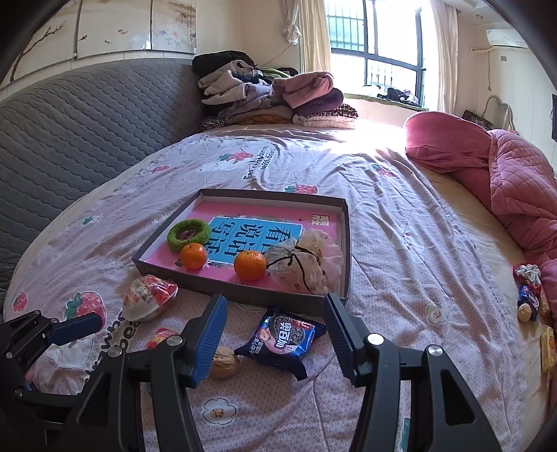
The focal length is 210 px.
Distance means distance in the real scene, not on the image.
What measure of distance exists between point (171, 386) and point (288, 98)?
130.6 cm

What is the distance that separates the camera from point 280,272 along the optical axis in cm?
24.6

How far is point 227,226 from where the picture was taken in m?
0.370

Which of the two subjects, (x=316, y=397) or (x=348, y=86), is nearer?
(x=316, y=397)

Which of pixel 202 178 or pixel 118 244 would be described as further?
pixel 202 178

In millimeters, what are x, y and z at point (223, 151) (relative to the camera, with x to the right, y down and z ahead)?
(-185, -324, 686)

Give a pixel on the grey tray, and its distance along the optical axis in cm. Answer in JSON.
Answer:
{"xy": [222, 288], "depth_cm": 24.0}

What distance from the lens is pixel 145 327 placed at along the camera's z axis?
211 mm

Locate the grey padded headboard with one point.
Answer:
(70, 138)

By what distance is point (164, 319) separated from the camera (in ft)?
0.727

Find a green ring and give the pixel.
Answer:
(188, 235)

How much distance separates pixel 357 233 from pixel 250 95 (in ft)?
3.895

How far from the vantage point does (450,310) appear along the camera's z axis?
0.669ft

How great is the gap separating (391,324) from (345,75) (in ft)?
11.326

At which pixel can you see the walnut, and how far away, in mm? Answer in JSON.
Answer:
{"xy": [225, 363], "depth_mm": 166}

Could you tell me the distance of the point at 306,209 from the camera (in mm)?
397

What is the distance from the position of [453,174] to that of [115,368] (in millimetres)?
907

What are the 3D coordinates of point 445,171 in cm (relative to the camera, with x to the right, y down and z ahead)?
(60.4, -25.7, 55.5)

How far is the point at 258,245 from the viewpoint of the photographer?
0.324m

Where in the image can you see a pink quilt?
[505, 180]

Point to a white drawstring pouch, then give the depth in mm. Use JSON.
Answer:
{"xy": [306, 260], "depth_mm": 230}

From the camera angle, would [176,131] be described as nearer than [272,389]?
No

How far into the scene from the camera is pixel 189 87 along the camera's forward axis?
103.2 centimetres
